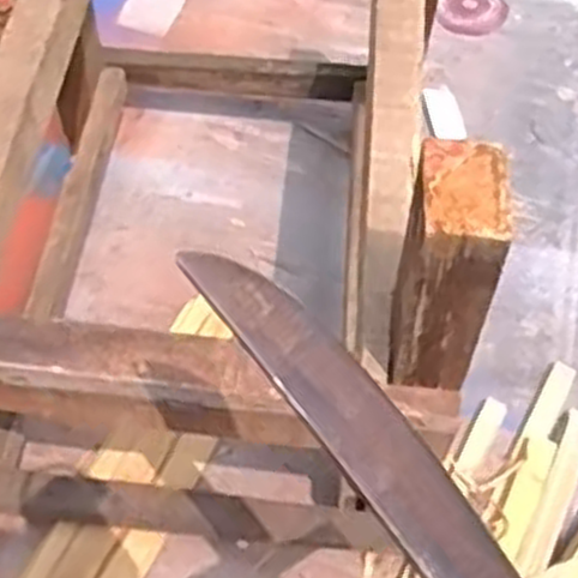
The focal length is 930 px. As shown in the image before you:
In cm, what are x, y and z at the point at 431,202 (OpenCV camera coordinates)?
(6.5, -4.0, 42.9)

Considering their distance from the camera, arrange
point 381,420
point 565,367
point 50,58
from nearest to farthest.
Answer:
point 381,420
point 50,58
point 565,367

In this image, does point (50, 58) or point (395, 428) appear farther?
point (50, 58)

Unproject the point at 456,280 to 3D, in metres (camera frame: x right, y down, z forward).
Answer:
(0.079, -0.005, 0.447)

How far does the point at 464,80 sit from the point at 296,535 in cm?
61.0

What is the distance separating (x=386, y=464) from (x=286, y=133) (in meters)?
0.753

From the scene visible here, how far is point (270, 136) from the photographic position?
1.029 meters

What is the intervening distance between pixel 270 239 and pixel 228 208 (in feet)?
0.205

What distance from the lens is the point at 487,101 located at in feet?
3.517

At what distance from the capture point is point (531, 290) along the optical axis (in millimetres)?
926

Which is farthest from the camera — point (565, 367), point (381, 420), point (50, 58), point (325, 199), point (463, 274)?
point (325, 199)

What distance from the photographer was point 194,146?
101.3 centimetres

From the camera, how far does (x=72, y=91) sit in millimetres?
928

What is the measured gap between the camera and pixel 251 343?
31.1 centimetres

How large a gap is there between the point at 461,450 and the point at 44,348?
1.364 feet

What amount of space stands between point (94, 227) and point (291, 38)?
35.8 cm

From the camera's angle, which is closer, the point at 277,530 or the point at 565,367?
the point at 277,530

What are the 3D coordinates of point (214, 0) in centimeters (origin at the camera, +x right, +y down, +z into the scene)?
(-9.5, -36.4, 115.3)

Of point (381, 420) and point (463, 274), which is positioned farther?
point (463, 274)

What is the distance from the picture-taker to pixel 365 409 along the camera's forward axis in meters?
0.320

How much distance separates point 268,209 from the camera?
968mm

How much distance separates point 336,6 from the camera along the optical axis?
113.9cm

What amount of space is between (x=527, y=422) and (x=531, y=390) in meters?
0.038
